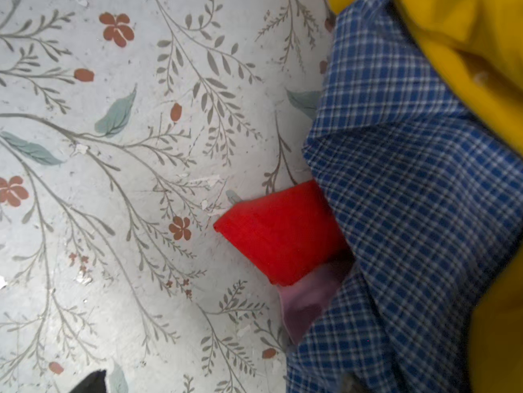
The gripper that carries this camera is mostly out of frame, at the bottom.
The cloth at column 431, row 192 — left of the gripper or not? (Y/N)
N

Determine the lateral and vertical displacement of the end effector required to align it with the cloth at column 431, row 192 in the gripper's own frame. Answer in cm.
right by 9.6 cm, up by 4.8 cm

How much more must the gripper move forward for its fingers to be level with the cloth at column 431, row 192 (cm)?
5.4 cm

